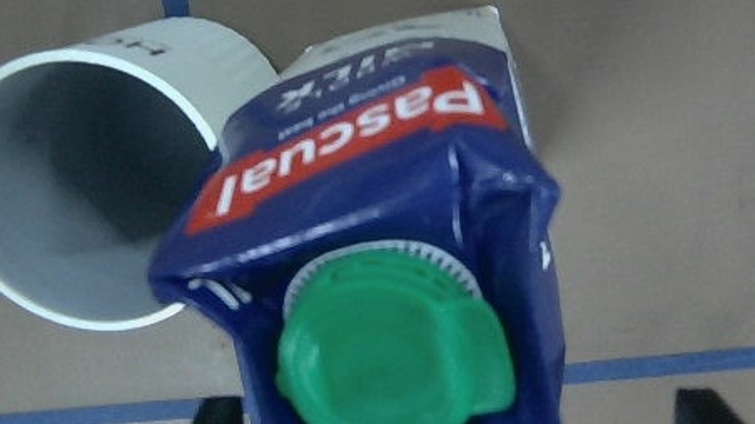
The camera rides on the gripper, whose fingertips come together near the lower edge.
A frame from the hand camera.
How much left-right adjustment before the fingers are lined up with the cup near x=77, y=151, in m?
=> left: 0.128
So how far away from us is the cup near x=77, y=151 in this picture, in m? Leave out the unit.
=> 0.281
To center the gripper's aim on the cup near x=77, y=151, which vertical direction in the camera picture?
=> up
